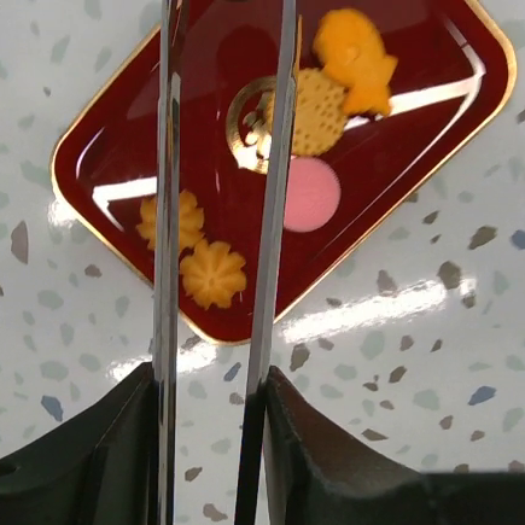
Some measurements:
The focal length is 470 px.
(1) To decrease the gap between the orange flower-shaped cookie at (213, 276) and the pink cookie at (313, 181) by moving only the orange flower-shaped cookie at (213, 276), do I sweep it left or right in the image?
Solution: right
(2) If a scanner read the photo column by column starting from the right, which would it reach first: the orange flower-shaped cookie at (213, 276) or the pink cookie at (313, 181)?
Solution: the pink cookie
